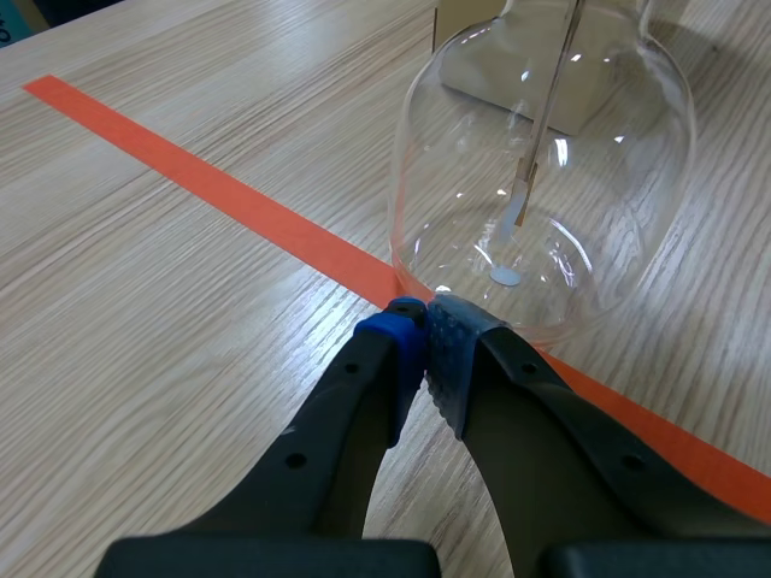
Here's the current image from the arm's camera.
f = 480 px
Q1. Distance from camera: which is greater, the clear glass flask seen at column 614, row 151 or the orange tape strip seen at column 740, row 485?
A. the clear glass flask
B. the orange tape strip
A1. A. the clear glass flask

